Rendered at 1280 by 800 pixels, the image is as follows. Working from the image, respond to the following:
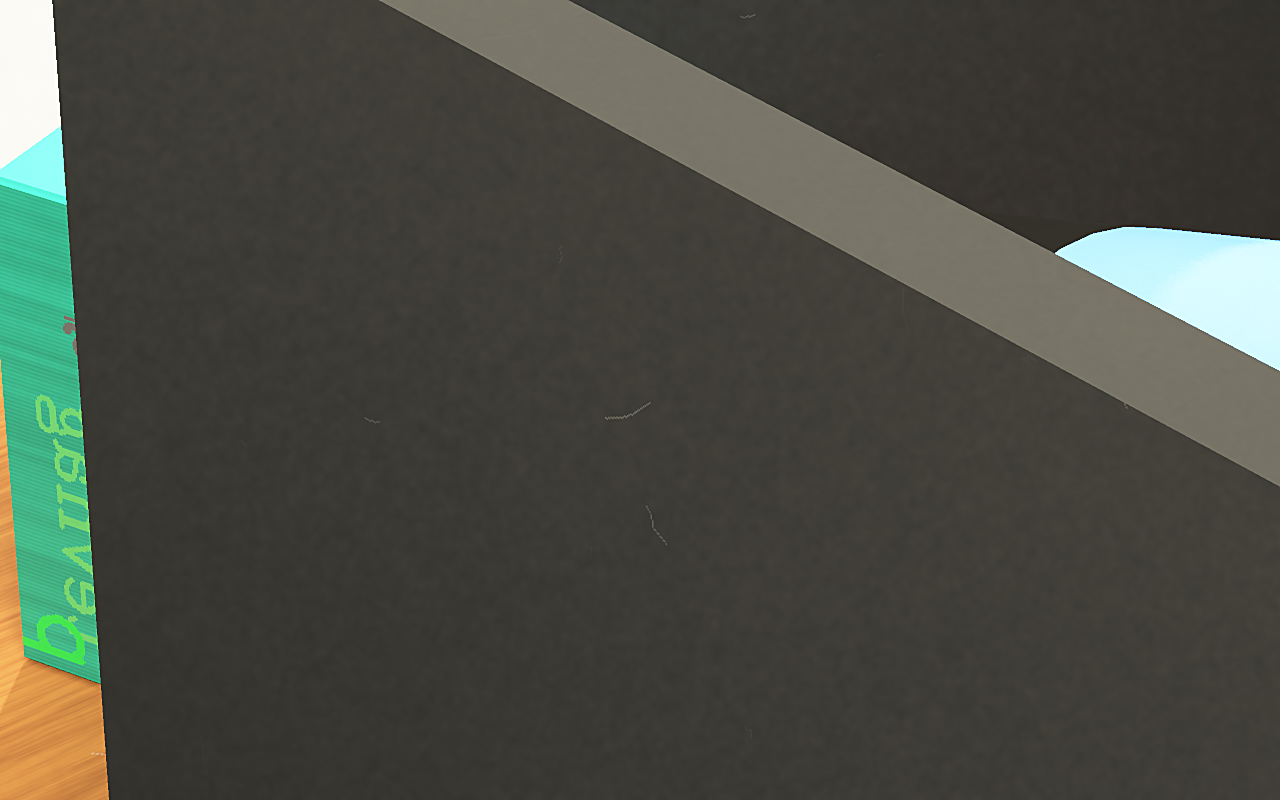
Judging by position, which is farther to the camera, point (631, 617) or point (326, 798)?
point (326, 798)

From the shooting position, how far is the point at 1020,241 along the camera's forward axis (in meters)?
0.441

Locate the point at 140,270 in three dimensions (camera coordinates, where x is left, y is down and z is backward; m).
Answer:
(0.053, -0.014, -0.531)

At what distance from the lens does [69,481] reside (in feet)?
2.440

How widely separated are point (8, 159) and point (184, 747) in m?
0.651

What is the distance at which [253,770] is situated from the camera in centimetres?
55.2

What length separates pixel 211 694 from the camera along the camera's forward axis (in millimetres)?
553

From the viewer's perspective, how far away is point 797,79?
1.940 feet

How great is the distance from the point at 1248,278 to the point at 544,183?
9.5 centimetres

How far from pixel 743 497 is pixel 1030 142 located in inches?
6.79

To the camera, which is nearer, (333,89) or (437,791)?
(333,89)

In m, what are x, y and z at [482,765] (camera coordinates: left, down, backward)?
(0.016, 0.037, -0.516)

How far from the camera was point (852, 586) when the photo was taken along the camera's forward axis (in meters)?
0.457

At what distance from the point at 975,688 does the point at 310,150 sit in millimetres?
94

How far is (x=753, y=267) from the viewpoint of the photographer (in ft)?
1.478

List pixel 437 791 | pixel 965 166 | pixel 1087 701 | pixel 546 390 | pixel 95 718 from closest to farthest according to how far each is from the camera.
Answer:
pixel 1087 701, pixel 546 390, pixel 437 791, pixel 965 166, pixel 95 718

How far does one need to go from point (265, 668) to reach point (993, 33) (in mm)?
132

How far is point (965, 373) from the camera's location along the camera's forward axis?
1.421 feet

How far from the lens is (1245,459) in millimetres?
411

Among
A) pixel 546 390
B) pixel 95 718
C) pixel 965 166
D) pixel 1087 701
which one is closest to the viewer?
pixel 1087 701

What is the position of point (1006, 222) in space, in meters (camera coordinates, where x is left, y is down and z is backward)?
(-0.041, -0.020, -0.567)

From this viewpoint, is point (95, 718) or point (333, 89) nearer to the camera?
point (333, 89)

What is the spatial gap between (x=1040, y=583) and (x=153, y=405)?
0.445ft
